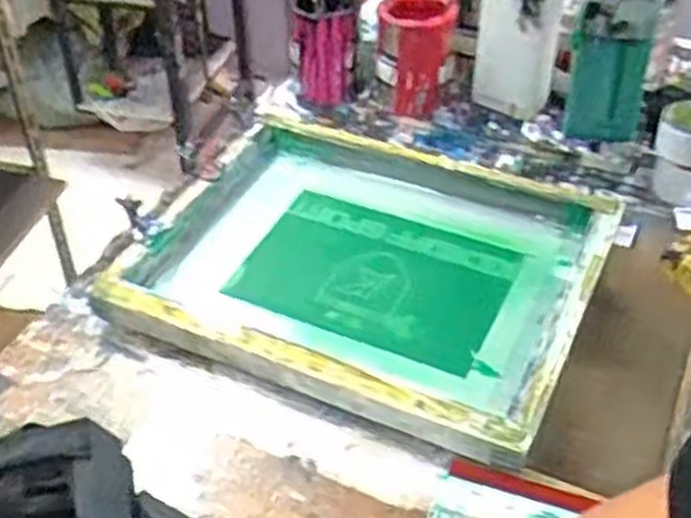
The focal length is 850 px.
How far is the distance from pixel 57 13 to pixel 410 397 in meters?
1.995

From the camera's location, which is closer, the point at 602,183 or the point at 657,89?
the point at 602,183

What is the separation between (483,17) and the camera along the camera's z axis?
122.8 centimetres

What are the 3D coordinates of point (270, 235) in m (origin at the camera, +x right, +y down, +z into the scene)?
(-0.097, -0.030, 1.089)

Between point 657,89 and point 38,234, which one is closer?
point 657,89

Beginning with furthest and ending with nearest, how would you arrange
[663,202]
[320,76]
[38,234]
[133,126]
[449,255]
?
[133,126], [38,234], [320,76], [663,202], [449,255]

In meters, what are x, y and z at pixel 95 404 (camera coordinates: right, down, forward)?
(-0.259, 0.151, 0.871)

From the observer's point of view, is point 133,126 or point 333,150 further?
point 133,126

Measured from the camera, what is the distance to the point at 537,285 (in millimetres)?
983

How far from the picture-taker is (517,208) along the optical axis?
3.539 feet

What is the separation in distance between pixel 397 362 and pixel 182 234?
322mm

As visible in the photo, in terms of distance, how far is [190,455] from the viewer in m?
0.816

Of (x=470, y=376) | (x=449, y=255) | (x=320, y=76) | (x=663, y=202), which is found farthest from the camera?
(x=320, y=76)

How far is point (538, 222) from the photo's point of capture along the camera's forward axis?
1.061 metres

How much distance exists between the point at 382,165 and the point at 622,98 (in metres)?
0.398

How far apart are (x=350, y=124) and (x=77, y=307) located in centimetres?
51.1

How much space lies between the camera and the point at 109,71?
2.533m

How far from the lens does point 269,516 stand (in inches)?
30.31

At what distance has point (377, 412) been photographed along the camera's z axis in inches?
32.88

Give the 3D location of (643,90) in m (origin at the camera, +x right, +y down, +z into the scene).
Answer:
(0.445, -0.252, 1.280)

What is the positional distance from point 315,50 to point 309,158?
0.195 metres

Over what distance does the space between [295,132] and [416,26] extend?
0.220 m

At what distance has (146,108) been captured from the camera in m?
2.464
